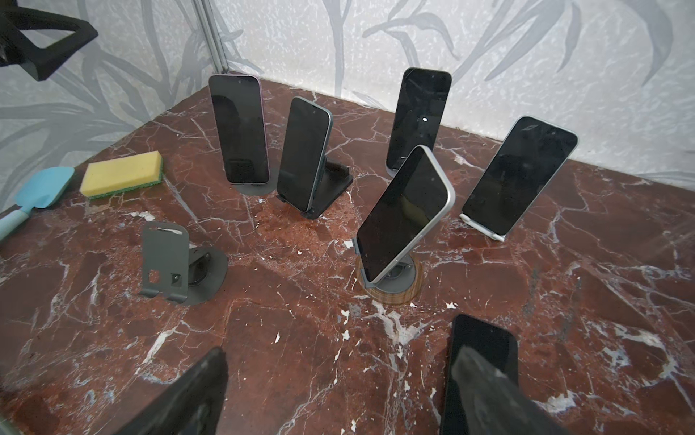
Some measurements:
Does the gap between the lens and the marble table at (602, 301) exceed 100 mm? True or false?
True.
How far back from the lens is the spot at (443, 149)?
513 mm.
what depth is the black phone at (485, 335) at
290 mm.
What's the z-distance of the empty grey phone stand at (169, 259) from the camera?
285 mm.
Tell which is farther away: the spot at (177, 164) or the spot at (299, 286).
The spot at (177, 164).
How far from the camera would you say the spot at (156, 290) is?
291 mm.
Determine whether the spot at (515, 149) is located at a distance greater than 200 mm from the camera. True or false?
True.
